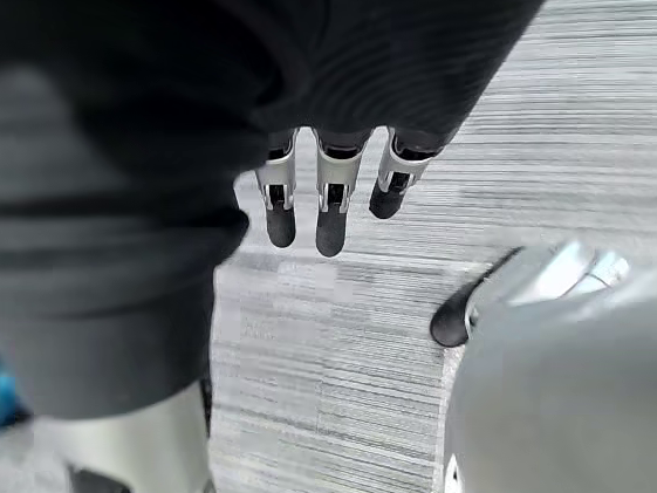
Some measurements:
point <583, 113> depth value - 54 cm.
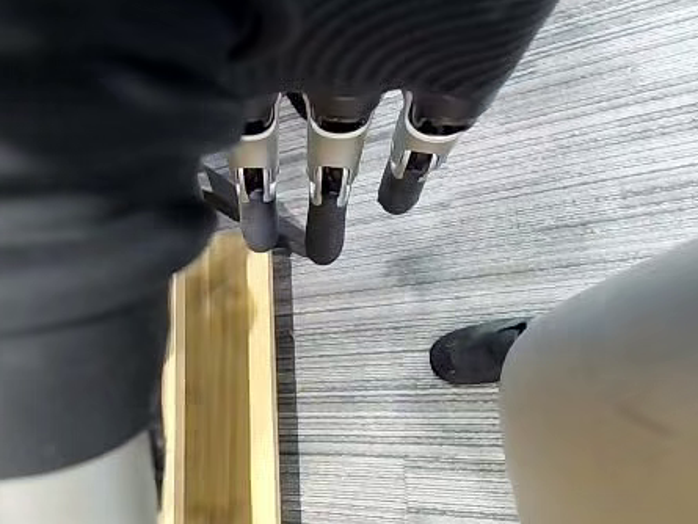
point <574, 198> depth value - 54 cm.
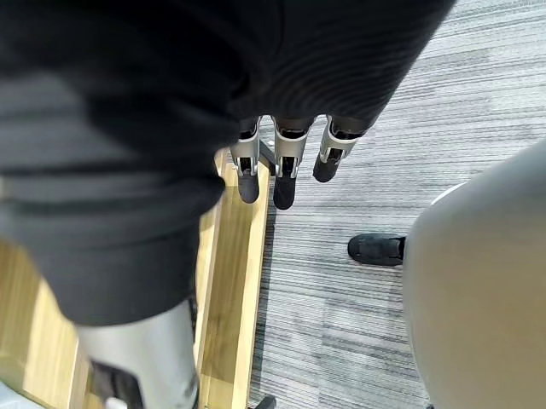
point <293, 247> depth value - 60 cm.
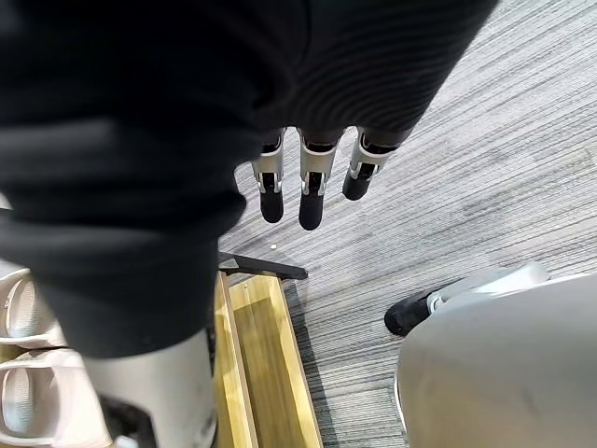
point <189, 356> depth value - 6 cm.
